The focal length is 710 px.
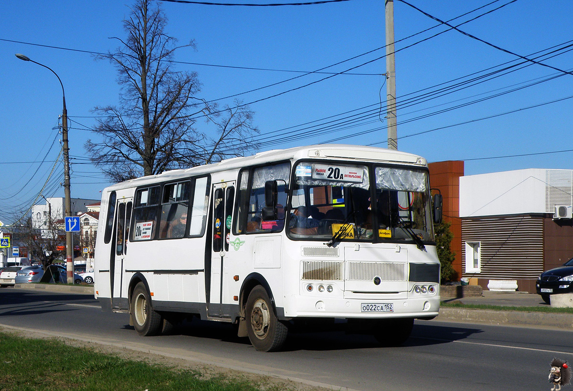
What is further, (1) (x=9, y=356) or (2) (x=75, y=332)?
(2) (x=75, y=332)

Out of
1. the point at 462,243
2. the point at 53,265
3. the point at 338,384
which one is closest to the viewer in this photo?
the point at 338,384

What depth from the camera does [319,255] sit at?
32.0 ft

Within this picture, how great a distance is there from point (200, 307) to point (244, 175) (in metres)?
2.37

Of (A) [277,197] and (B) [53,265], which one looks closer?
(A) [277,197]

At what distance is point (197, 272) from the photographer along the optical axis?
1195 cm

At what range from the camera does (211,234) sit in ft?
38.5

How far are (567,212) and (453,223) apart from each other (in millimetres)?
6602

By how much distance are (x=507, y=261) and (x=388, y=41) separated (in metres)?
16.6

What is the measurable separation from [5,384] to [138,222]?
7065mm

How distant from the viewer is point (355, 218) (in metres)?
10.1

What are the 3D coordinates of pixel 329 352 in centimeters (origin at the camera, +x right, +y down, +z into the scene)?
(64, 232, 1051)

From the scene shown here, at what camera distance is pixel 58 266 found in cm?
4806

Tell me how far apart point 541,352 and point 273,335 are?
3.89 metres

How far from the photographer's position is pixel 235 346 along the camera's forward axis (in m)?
11.4

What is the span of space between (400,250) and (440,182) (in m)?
26.2

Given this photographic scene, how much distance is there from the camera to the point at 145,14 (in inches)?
1352

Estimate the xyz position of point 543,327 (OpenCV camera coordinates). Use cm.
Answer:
(554, 283, 1536)

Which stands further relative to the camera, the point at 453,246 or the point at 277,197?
the point at 453,246

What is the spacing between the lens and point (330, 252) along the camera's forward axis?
32.1 ft

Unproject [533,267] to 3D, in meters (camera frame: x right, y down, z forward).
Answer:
(10.68, 3.13, 30.81)

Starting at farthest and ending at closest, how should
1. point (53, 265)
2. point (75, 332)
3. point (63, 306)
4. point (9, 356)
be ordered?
1. point (53, 265)
2. point (63, 306)
3. point (75, 332)
4. point (9, 356)

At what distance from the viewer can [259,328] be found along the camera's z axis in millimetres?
10414
